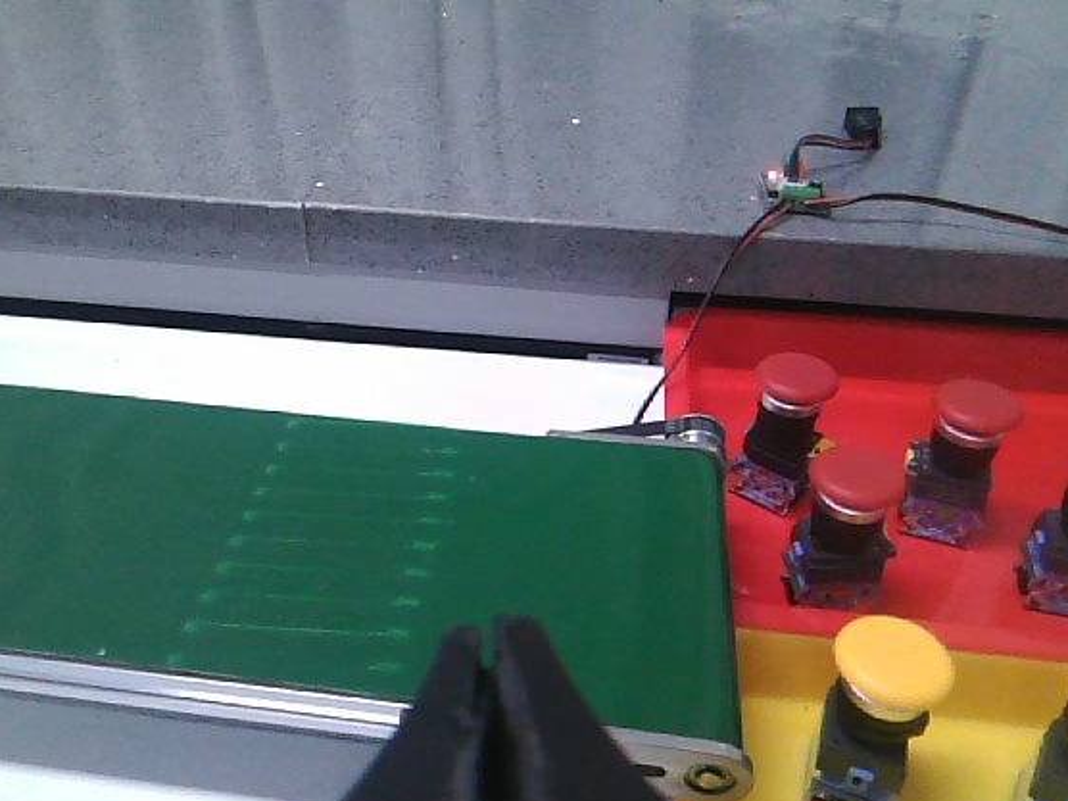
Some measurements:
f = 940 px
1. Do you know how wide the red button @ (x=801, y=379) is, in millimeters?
36 mm
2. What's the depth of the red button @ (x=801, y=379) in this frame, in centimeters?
44.4 cm
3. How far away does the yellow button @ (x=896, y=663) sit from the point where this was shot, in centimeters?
31.4 cm
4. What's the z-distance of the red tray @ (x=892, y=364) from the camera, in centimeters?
56.8 cm
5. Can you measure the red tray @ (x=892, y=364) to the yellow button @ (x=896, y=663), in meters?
0.301 m
